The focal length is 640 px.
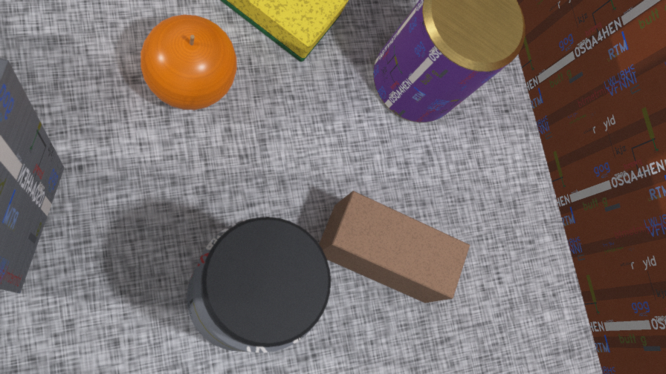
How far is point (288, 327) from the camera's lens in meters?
0.33

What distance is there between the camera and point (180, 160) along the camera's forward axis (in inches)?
18.01

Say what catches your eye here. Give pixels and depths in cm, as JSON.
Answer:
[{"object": "box", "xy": [393, 248], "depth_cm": 43.0}, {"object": "jar", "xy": [259, 286], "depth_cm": 33.1}, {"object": "can", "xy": [446, 54], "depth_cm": 41.0}]

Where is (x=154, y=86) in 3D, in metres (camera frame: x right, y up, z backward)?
(-0.119, 0.067, -0.428)

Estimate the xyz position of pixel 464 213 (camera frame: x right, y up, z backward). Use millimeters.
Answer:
(104, -21, -506)

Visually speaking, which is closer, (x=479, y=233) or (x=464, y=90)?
(x=464, y=90)

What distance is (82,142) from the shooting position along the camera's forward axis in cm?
44.3

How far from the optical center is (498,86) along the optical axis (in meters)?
0.54

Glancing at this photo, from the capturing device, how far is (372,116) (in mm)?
505

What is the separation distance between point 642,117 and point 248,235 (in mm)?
487

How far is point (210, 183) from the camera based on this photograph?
459mm

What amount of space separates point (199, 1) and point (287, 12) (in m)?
0.07

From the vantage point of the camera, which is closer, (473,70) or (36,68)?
(473,70)

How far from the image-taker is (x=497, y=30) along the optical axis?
0.42 m

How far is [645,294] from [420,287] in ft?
1.20

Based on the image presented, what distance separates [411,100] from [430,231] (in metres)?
0.10

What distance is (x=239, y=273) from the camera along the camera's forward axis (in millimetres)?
330

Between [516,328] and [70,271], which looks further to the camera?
[516,328]
